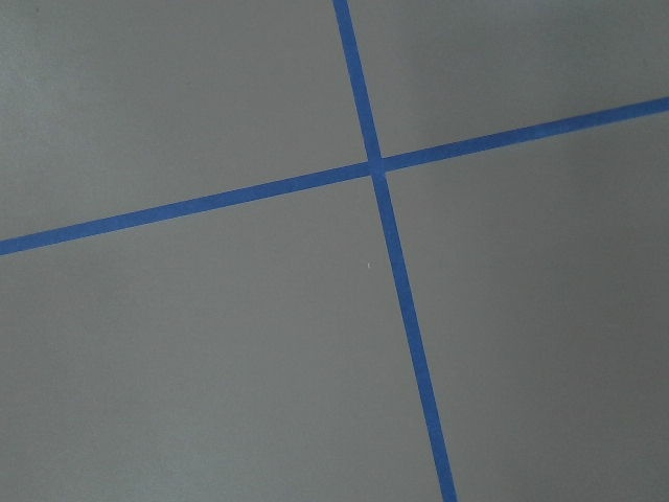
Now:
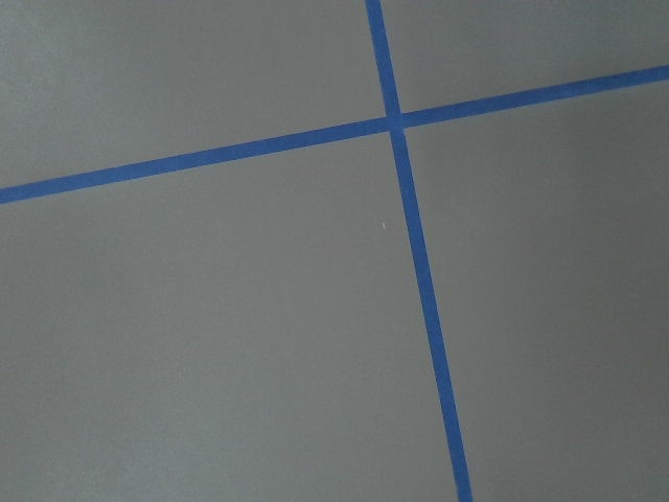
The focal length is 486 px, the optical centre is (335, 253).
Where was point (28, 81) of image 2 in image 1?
[24, 137]
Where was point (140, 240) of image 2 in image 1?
[134, 286]
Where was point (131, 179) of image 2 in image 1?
[124, 228]
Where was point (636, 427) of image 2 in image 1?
[620, 454]
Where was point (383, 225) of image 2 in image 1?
[367, 265]
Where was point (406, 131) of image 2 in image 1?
[387, 174]
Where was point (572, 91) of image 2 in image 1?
[546, 131]
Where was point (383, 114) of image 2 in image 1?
[364, 159]
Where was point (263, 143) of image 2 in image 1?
[251, 190]
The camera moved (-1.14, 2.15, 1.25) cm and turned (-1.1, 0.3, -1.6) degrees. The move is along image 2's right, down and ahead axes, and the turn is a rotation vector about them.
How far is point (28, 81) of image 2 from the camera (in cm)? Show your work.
In image 1: (24, 137)
Lens distortion: small
Without the rotation = (24, 137) rotated by (1.1, -0.3, 1.6) degrees = (22, 118)
Disparity in y = 118 - 81 = 37 px
Pixels from centre = 118 - 253 = -135 px
Depth = (focal length * move down - pixels from centre * move ahead) / disparity = (486 * 2.15 - (-135) * 1.25) / 37 = (1044.9 - (-168.75)) / 37 = 1213.65 / 37 = 32.8 cm
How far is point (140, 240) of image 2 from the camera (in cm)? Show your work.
In image 1: (134, 286)
Lens distortion: small
Without the rotation = (134, 286) rotated by (1.1, -0.3, 1.6) degrees = (131, 271)
Disparity in y = 271 - 240 = 31 px
Pixels from centre = 271 - 253 = 18 px
Depth = (focal length * move down - pixels from centre * move ahead) / disparity = (486 * 2.15 - 18 * 1.25) / 31 = (1044.9 - 22.5) / 31 = 1022.4 / 31 = 33.0 cm
